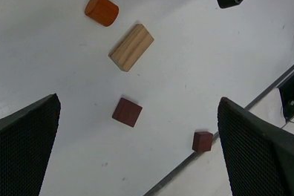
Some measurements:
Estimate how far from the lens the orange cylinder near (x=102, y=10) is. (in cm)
33.4cm
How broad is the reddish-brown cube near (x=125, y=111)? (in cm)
3.2cm
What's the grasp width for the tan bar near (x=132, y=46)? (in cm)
3.2cm
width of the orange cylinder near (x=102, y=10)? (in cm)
3.9cm
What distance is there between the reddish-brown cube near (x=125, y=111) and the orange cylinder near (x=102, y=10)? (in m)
0.135m
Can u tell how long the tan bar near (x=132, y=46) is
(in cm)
6.3cm
